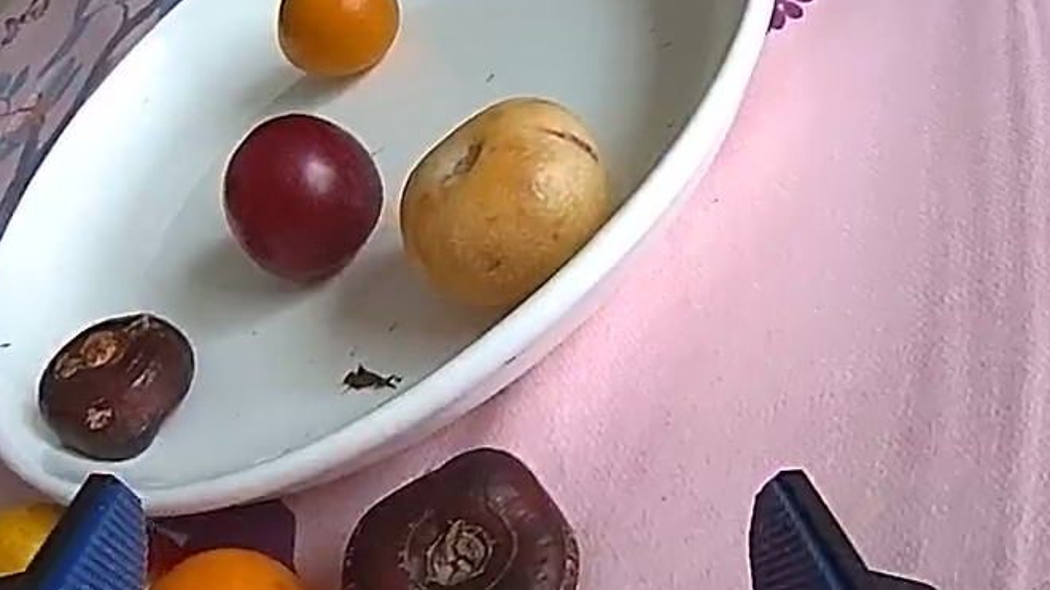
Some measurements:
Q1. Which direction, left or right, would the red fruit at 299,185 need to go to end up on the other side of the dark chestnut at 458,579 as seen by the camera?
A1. right

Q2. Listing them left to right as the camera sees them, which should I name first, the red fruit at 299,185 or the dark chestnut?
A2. the red fruit

